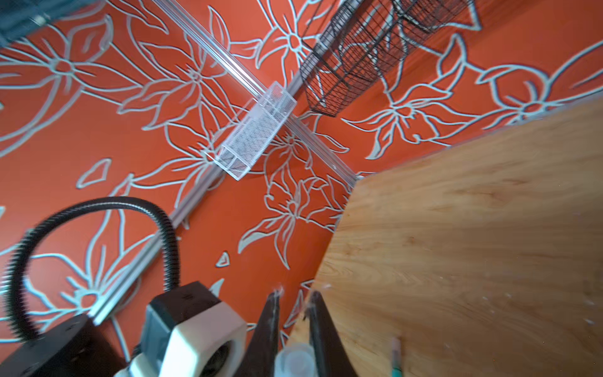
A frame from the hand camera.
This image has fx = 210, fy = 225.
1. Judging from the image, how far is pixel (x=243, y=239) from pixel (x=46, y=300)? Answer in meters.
0.408
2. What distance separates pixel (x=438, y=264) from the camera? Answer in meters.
0.371
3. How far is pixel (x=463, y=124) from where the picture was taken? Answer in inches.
19.5
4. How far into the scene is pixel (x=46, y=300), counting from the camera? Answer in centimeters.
42.5
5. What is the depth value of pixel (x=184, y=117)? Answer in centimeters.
62.4
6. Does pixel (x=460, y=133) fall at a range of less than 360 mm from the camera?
no
